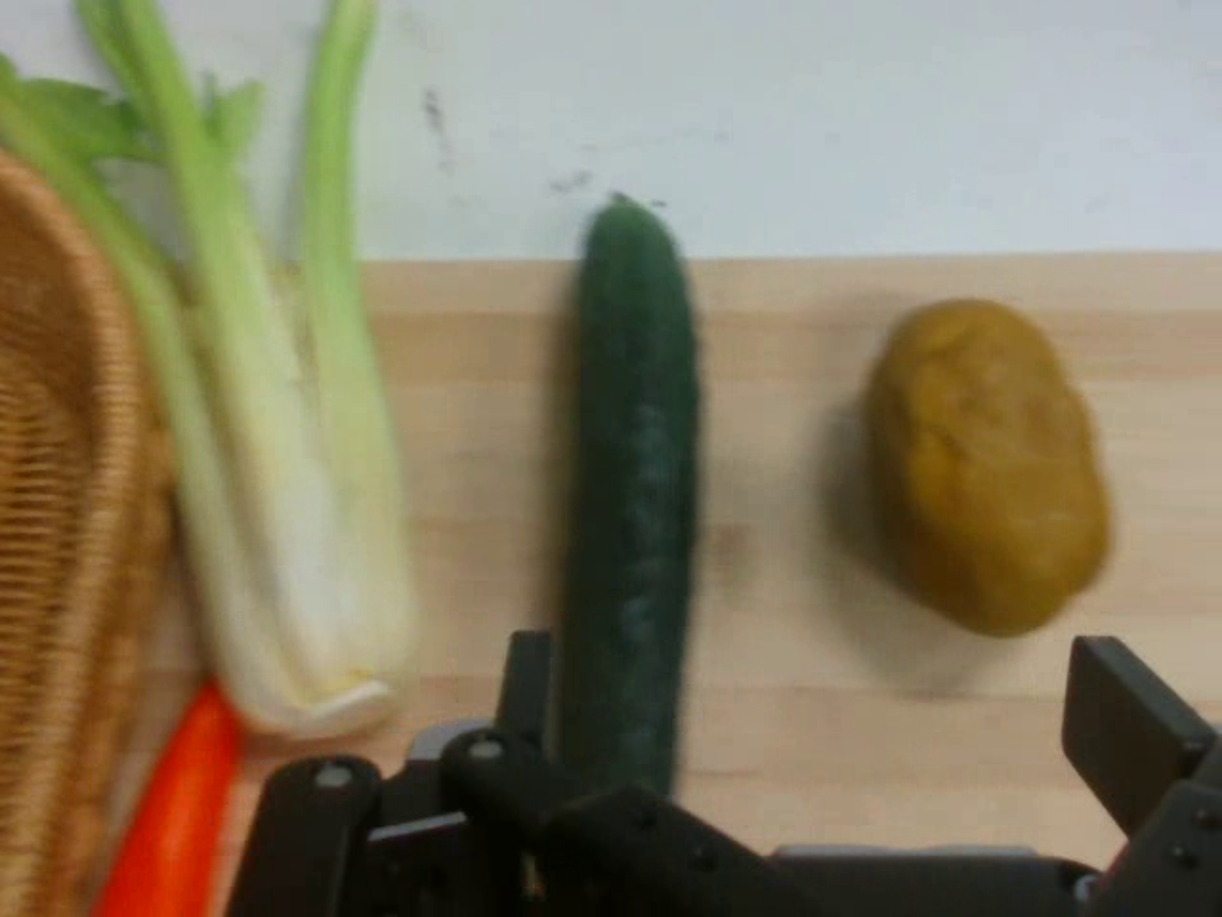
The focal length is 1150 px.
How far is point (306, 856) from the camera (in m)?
0.11
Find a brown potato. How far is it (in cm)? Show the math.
Position in the image: (988, 465)
Edges: (944, 303), (1027, 633)
Span in pixels = √((1027 − 944)² + (633 − 303)²) = 340 px
Physical span ≈ 9.2 cm
Distance from the camera = focal length × physical span / span in pixels = 1150 × 9.2 / 340 = 31.1 cm
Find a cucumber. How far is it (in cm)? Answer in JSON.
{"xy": [634, 497], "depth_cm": 31.4}
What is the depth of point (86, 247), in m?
0.31
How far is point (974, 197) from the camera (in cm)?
39.6
